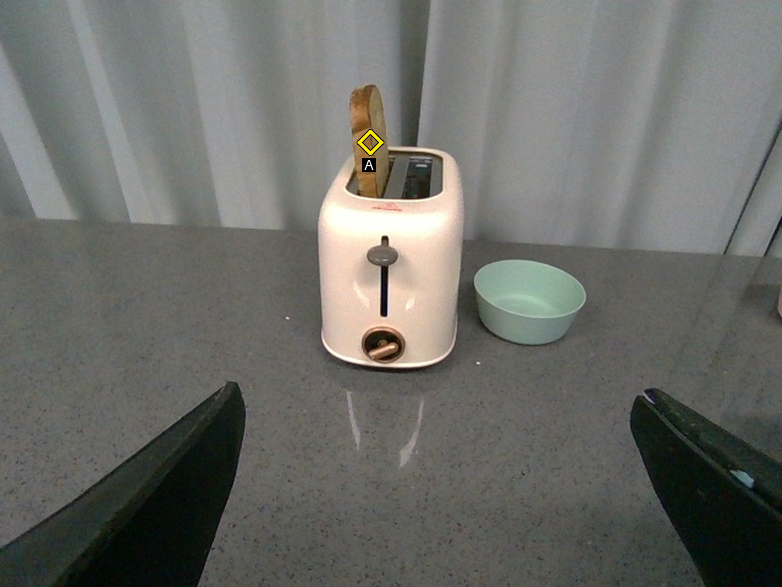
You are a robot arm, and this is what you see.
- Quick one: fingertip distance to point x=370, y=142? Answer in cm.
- 36.6 cm
